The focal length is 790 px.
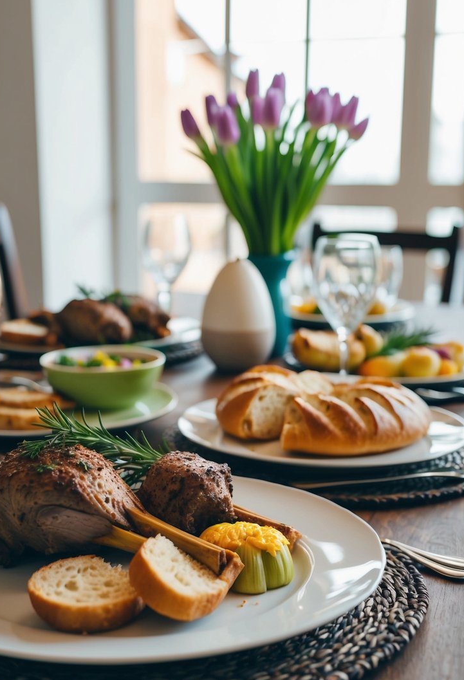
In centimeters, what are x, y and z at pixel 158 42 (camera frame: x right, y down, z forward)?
(-35, -143, 383)

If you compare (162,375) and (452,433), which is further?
(162,375)

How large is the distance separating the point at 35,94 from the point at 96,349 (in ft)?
8.43

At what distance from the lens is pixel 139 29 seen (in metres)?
3.82

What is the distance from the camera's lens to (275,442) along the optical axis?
100cm

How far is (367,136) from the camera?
3.39 meters

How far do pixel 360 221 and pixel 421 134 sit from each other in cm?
44

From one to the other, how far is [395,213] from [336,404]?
8.47 feet

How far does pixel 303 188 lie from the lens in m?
1.59

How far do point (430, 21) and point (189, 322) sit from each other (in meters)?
1.96

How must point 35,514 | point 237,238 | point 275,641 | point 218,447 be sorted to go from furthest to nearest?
point 237,238, point 218,447, point 35,514, point 275,641

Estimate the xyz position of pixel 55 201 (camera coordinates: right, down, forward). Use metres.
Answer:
(-0.83, -0.65, 3.69)

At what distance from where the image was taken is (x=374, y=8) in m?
3.30

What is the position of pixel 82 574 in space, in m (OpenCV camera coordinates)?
(-0.11, 0.18, 0.59)

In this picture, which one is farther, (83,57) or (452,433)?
(83,57)

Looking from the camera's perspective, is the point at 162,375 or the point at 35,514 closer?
the point at 35,514

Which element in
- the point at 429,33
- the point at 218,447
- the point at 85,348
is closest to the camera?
the point at 218,447

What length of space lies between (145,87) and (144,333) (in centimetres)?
257

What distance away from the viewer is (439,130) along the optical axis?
128 inches

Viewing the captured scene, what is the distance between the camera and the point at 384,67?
3315 millimetres

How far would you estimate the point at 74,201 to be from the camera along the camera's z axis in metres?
3.80

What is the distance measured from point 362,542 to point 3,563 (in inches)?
11.8

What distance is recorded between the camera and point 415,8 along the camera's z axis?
3190mm
